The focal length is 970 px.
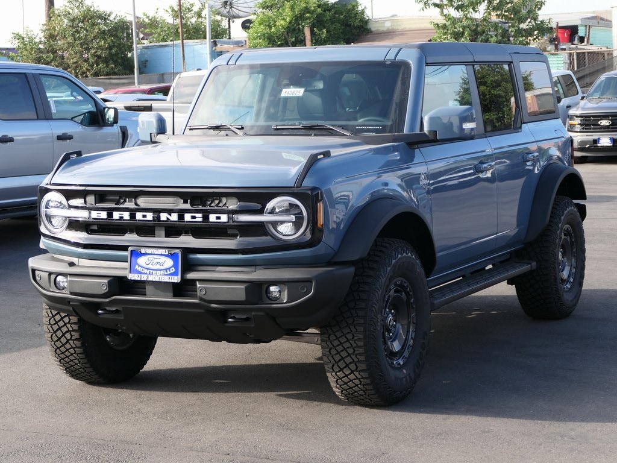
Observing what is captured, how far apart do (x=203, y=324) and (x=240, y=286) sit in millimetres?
337

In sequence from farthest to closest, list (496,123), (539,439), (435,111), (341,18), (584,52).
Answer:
(341,18) → (584,52) → (496,123) → (435,111) → (539,439)

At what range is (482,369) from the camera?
5.75 meters

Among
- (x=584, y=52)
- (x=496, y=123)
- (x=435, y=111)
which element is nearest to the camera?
(x=435, y=111)

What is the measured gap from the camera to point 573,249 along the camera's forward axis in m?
7.35

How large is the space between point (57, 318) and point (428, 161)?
2269mm

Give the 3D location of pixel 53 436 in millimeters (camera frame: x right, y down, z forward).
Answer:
(-1240, 994, 4703)

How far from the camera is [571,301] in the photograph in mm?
7094

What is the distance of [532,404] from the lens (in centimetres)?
505

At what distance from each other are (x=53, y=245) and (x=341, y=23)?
4535cm

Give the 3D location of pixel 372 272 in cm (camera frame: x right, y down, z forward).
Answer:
(31, 20, 479)

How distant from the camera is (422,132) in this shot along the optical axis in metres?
5.60

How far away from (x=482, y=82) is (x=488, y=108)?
0.60 feet

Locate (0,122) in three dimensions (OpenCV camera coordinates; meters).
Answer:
(-3.32, -1.18, 10.45)

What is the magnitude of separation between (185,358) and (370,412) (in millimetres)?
1608

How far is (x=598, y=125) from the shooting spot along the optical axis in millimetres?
19141

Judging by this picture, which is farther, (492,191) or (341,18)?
(341,18)

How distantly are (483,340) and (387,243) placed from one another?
180 cm

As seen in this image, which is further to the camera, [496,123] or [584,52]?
[584,52]

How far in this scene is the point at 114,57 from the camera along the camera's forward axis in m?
51.8

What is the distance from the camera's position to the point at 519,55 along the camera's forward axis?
722cm

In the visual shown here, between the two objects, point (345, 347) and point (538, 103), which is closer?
point (345, 347)

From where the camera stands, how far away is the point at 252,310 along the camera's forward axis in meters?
4.56
